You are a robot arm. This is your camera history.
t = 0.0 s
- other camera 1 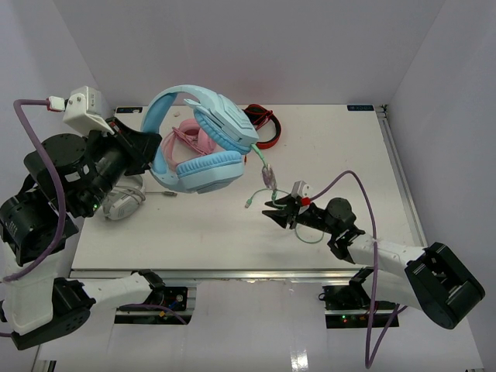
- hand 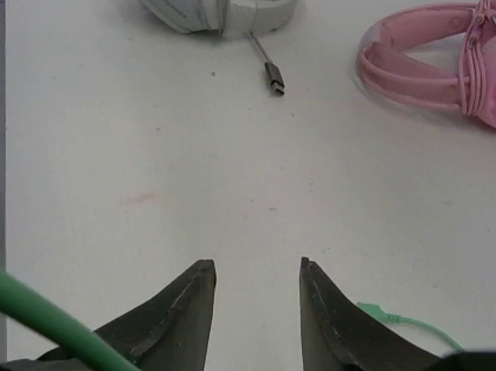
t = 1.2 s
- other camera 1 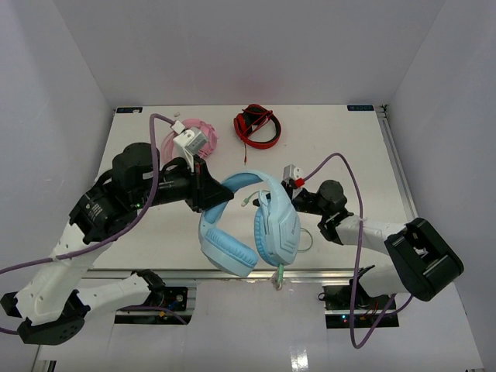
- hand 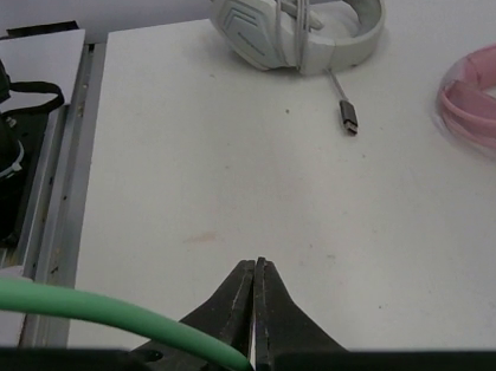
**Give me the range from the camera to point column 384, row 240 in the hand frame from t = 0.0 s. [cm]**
35.9 centimetres

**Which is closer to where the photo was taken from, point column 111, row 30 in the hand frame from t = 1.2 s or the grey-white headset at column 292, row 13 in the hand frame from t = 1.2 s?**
the grey-white headset at column 292, row 13 in the hand frame from t = 1.2 s

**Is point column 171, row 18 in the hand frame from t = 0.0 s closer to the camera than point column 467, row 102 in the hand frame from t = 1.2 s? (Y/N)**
N

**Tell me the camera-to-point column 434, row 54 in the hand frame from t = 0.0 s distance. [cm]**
54.9 centimetres

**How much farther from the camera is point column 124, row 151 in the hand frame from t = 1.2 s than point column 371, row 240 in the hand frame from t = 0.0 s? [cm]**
12.5 centimetres

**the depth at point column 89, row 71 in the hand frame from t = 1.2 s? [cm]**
62.4 centimetres

